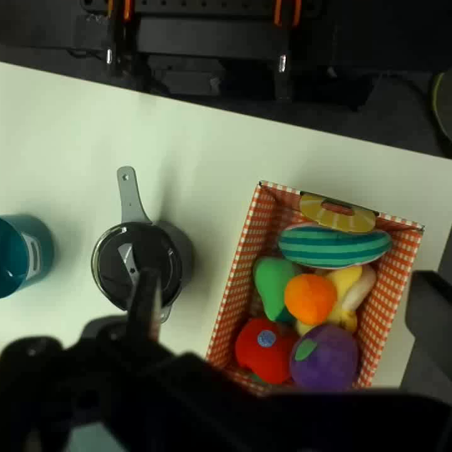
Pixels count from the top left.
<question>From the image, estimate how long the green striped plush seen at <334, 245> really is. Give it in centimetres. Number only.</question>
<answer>12.2</answer>
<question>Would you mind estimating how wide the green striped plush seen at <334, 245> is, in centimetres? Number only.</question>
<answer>4.1</answer>
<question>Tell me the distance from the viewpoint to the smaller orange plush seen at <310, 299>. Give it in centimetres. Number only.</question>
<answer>50.8</answer>
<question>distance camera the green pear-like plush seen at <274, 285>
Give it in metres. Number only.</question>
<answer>0.548</answer>
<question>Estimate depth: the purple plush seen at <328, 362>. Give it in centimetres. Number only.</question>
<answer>49.1</answer>
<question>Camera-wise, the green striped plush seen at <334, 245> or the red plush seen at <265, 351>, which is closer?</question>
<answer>green striped plush</answer>
